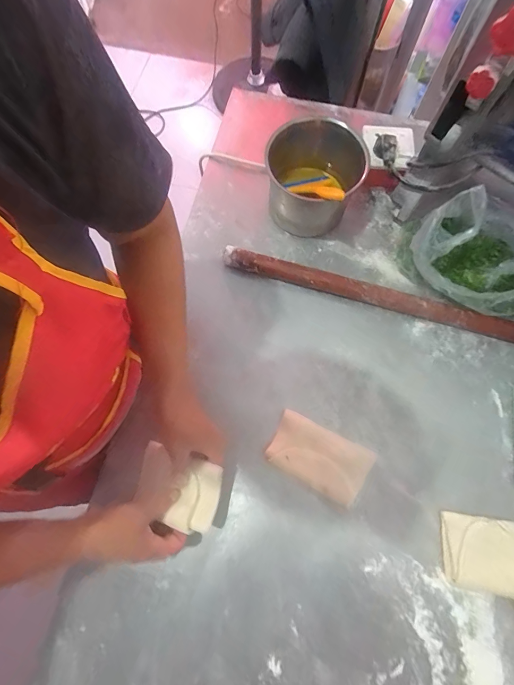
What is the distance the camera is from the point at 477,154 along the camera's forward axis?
1.585 feet

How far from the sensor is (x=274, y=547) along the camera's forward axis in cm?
45.7

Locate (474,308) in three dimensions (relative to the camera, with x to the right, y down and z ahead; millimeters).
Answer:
(339, -52, 522)

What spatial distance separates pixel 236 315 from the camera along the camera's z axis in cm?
53.5

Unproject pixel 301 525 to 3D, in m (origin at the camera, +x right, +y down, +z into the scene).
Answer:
(0.061, 0.254, 0.465)

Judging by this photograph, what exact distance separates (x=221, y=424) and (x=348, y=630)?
0.996ft

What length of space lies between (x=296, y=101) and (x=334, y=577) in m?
0.84

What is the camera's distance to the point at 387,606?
0.43m

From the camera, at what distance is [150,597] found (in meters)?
0.44

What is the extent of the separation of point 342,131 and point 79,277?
0.47 m

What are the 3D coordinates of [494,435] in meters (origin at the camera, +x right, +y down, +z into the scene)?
(0.347, 0.136, 0.491)

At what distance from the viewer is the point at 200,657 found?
0.42 metres

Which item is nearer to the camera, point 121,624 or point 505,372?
point 121,624

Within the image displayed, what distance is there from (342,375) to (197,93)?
6.199 feet

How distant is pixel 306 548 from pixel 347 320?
0.33m

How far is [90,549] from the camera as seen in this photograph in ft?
1.14

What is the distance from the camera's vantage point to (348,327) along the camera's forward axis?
0.53 metres

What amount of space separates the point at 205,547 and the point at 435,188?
2.049 ft

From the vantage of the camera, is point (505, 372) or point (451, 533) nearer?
point (451, 533)

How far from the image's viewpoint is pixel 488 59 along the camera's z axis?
1.081 feet
